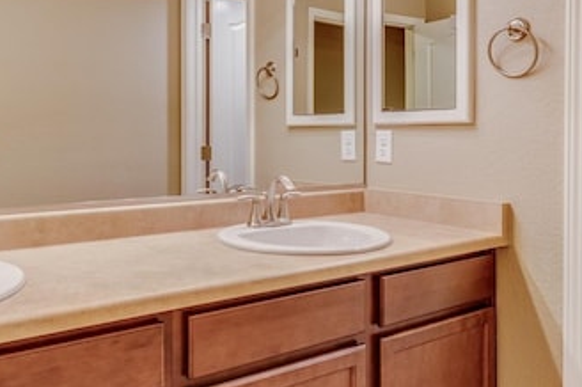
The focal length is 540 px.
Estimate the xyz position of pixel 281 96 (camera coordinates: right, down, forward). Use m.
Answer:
(-0.04, -0.37, 2.02)

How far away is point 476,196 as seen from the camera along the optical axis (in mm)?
1793

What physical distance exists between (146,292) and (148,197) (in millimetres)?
683

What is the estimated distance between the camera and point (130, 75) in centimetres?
163

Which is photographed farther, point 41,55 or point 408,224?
point 408,224

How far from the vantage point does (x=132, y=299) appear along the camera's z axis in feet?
3.28

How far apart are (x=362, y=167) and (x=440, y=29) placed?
1.95 ft

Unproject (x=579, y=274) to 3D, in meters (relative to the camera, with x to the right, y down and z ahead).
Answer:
(0.76, 0.21, 1.56)

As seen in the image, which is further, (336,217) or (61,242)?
(336,217)

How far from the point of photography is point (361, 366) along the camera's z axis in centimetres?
140

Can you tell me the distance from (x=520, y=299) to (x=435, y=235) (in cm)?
31

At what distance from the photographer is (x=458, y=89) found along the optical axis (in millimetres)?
1799

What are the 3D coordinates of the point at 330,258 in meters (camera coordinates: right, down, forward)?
(0.09, 0.15, 1.35)

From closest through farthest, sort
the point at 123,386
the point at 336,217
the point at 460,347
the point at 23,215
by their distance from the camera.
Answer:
the point at 123,386 < the point at 23,215 < the point at 460,347 < the point at 336,217

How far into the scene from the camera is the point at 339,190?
6.96 ft

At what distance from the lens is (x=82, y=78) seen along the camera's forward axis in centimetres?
154

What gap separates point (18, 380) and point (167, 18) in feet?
3.91

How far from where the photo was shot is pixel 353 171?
85.2 inches

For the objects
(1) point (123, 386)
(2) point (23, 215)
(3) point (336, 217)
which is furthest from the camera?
(3) point (336, 217)

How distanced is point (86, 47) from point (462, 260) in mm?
1268

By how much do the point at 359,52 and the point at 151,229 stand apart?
110cm

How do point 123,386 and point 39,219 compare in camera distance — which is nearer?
point 123,386

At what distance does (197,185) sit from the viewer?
71.0 inches
